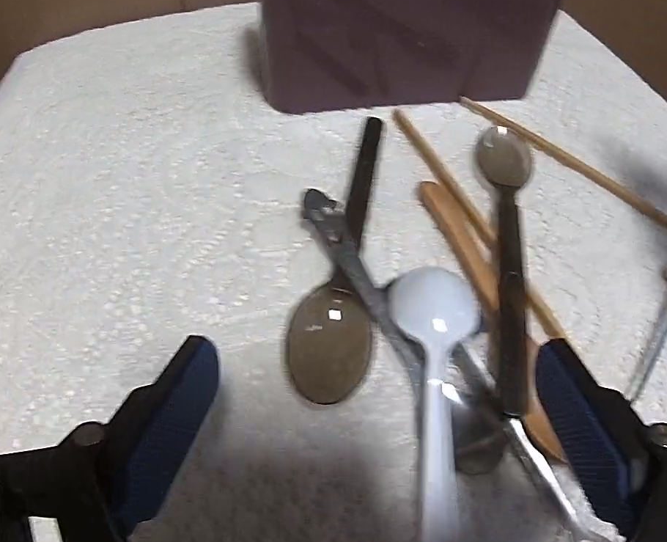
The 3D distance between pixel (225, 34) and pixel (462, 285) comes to 268 mm.
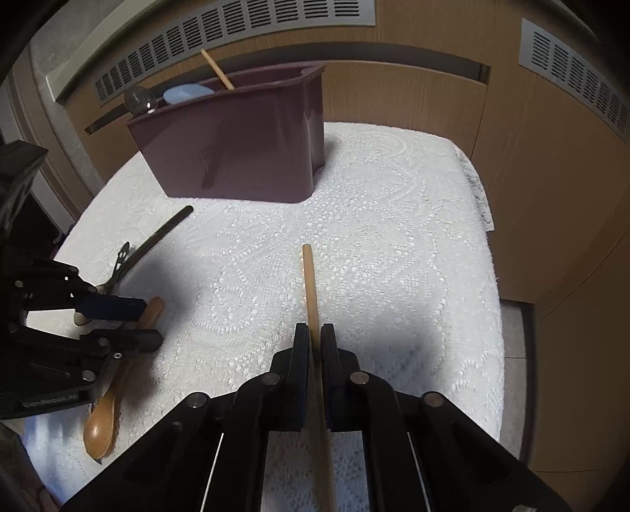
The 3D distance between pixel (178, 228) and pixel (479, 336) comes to 257 mm.
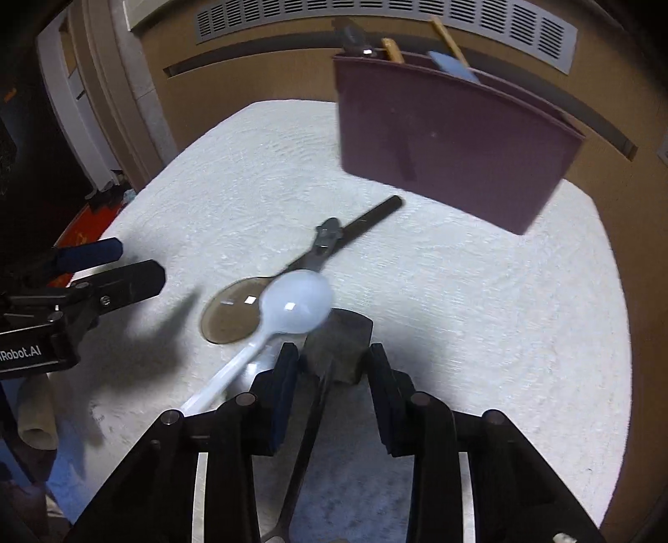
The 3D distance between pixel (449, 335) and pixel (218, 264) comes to 153 mm.
